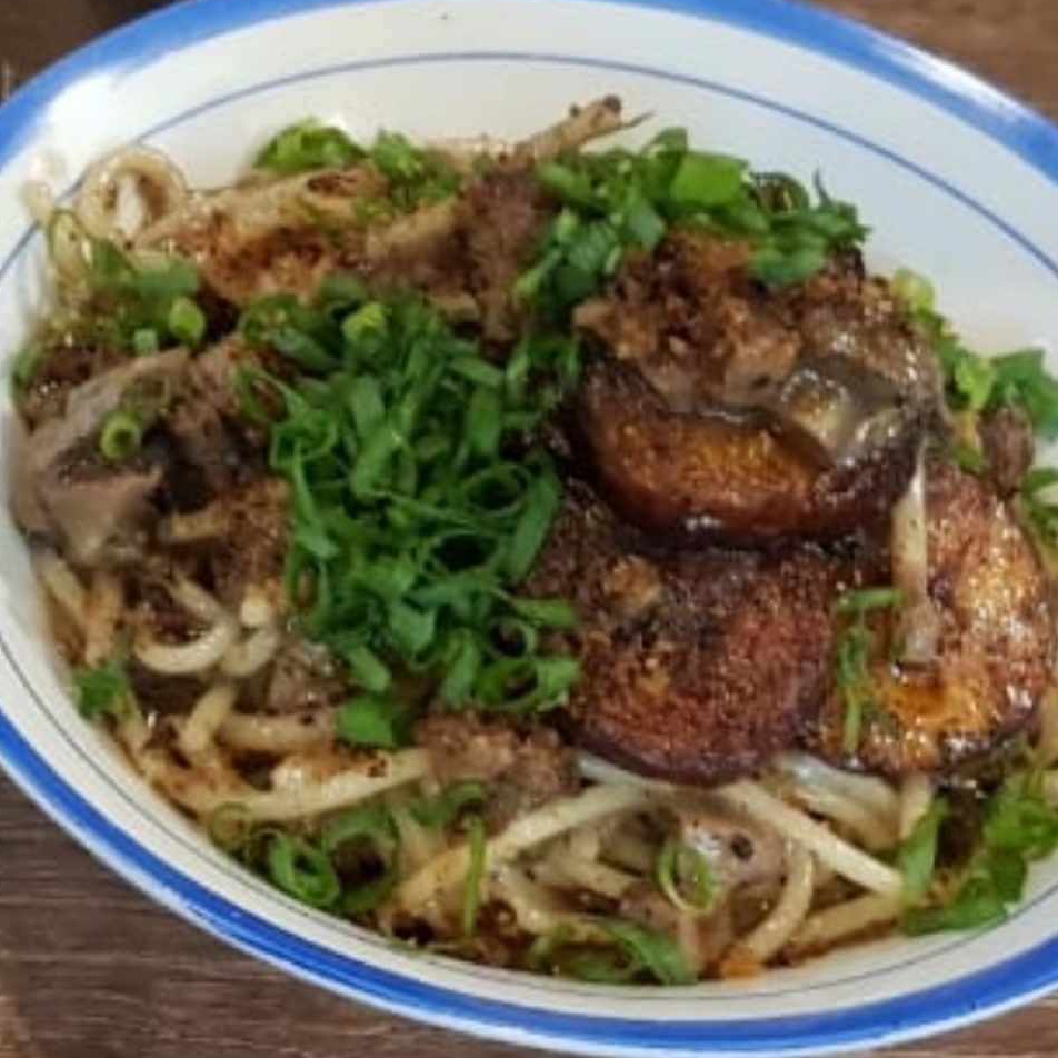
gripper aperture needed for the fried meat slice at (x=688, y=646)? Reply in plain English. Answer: My estimate is 0.045 meters.
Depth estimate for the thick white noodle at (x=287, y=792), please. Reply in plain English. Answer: It's roughly 0.551 meters from the lens.
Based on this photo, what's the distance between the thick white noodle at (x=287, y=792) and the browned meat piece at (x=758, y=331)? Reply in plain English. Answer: Estimated: 0.095 meters.
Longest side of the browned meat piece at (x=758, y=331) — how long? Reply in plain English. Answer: Probably 0.051 meters.
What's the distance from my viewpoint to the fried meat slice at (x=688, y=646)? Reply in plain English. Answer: Roughly 0.545 meters from the viewpoint.
